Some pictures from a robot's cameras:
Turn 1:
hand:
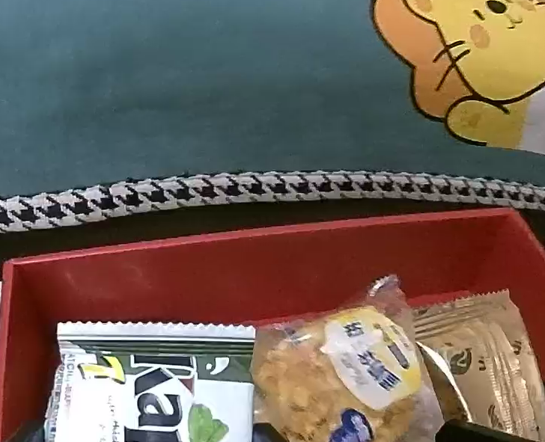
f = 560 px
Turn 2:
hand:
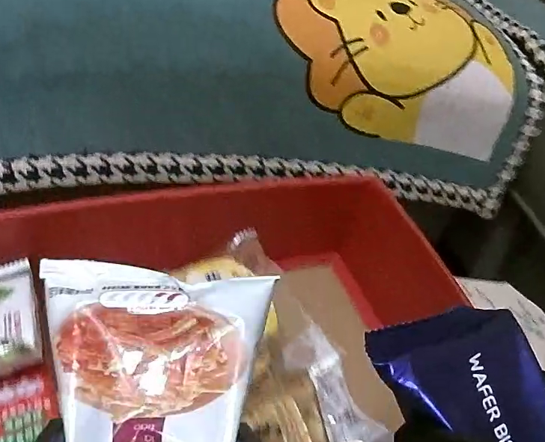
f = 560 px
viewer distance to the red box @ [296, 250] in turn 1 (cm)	28.8
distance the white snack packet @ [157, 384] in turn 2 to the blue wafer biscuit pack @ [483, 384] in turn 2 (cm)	10.4
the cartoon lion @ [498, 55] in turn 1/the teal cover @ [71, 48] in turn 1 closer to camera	teal cover
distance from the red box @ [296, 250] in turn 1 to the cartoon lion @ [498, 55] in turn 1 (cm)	23.3
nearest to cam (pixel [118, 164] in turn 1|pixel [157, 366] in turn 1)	pixel [157, 366] in turn 1
